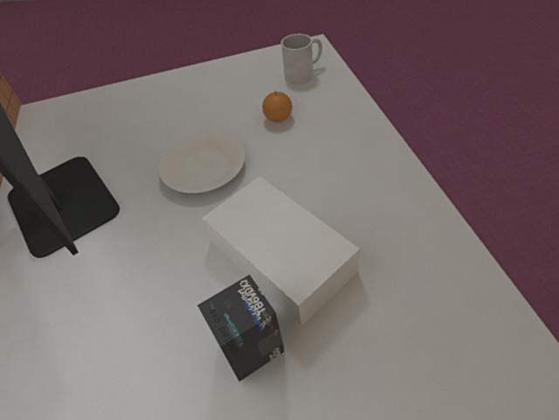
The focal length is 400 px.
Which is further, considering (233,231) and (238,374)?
(233,231)

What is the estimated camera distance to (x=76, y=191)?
804mm

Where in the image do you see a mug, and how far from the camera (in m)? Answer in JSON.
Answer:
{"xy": [299, 58], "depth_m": 0.930}

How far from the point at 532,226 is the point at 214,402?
1.48 meters

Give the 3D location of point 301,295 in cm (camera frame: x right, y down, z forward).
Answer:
(3.0, 11.6, 55.1)

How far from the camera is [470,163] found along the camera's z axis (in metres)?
1.80

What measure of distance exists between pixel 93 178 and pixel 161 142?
0.533 ft

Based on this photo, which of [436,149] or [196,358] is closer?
[196,358]

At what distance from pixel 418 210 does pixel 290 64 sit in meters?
0.47

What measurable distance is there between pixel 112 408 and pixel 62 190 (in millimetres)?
457

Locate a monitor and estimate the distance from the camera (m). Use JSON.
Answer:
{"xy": [68, 189], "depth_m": 0.810}

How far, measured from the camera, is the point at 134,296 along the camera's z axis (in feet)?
2.13

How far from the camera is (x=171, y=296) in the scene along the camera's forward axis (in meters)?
0.64

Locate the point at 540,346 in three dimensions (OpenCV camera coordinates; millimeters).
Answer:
(348, 182, 540)

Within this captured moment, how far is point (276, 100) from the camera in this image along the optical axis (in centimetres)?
85.2

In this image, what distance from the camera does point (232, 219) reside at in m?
0.65

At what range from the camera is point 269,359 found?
21.83 inches

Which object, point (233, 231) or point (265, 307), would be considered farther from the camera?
point (233, 231)

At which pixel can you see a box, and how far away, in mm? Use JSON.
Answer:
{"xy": [282, 248], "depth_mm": 603}

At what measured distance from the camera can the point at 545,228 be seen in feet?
5.06
